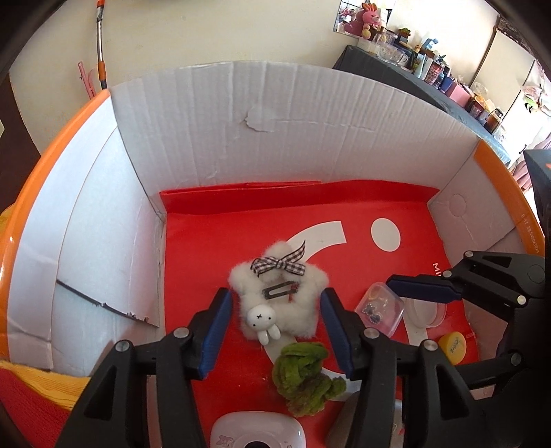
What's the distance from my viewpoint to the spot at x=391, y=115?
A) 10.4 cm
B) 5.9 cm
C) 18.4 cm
A)

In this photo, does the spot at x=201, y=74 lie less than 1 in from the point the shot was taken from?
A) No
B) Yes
A)

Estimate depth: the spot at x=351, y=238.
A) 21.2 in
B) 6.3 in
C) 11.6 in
B)

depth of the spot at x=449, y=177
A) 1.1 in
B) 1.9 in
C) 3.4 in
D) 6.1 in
D)

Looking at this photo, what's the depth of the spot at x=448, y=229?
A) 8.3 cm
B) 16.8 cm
B)

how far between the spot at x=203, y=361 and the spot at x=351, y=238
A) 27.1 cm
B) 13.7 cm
B)

